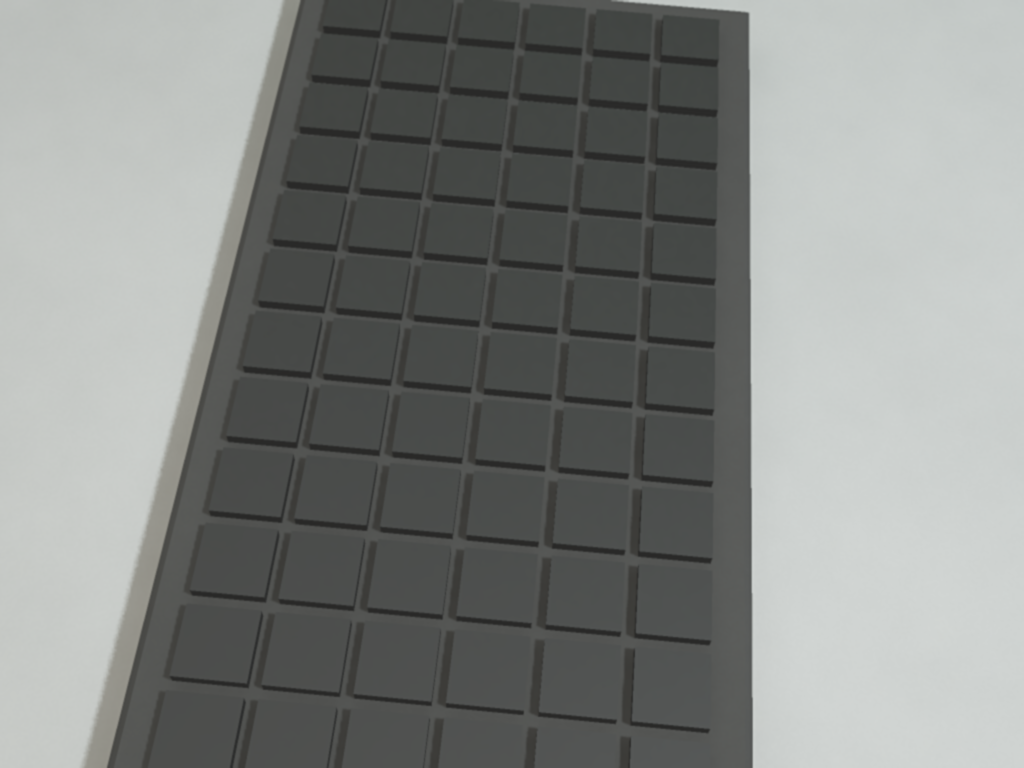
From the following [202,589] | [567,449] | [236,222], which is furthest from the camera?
[236,222]

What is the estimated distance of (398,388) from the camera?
1.038 ft

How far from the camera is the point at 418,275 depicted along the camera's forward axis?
334mm

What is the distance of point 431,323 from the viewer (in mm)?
327

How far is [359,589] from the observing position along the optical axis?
0.949 ft

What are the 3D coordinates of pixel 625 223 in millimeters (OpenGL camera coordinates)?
(29, 41, -341)

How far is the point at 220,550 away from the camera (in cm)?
29.0

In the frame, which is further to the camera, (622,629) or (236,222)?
(236,222)

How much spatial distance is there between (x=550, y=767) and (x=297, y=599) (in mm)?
64

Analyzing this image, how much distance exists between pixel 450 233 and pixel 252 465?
3.13 inches

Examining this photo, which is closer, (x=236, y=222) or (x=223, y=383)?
(x=223, y=383)

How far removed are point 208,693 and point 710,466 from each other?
4.72 inches

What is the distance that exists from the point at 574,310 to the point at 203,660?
0.120m

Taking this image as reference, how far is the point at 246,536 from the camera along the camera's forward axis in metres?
0.292

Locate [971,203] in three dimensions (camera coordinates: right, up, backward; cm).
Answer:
(12.7, 5.0, -37.0)

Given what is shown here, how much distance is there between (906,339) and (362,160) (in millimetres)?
149

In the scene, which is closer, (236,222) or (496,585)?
(496,585)

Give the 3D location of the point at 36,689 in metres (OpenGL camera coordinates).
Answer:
(-0.103, -0.066, -0.290)

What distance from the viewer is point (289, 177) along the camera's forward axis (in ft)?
1.135

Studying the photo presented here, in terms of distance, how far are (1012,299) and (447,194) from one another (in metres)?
0.151

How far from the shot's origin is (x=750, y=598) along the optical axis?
29.2 cm

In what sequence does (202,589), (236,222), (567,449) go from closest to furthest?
1. (202,589)
2. (567,449)
3. (236,222)

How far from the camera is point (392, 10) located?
1.259 ft
